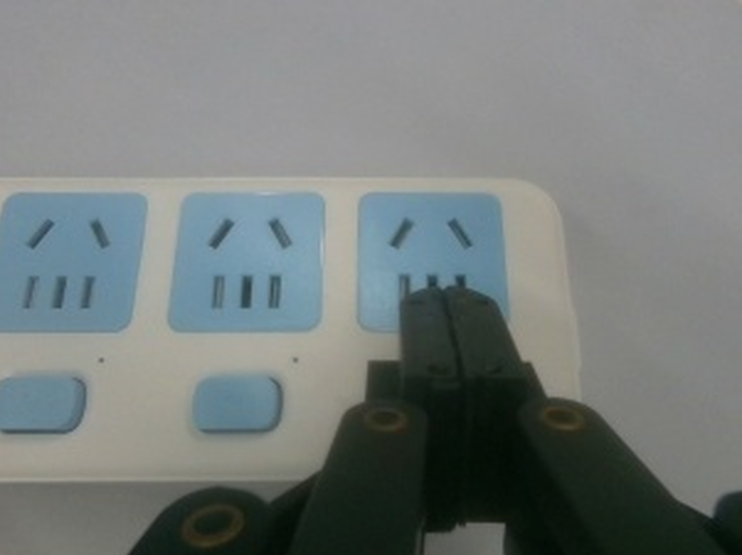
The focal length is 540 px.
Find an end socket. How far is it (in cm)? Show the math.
Location: (435, 252)
Opposite edges: (358, 262), (504, 262)
Apparent size = 504 - 358 = 146 px
Physical size ~ 3.4 cm
Depth = focal length * physical size / apparent size = 540 * 3.4 / 146 = 12.6 cm
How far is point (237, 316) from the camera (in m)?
0.120
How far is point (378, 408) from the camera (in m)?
0.076
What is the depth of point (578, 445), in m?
0.067
